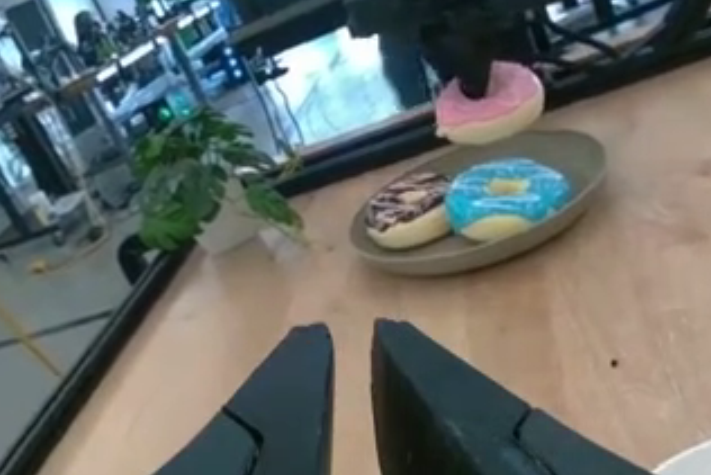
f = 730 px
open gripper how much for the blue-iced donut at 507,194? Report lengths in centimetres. ~8.0 cm
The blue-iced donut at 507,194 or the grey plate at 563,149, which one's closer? The blue-iced donut
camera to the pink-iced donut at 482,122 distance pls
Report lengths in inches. ~20.9 in
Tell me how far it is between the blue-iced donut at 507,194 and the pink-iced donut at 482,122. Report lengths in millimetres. ~65 mm
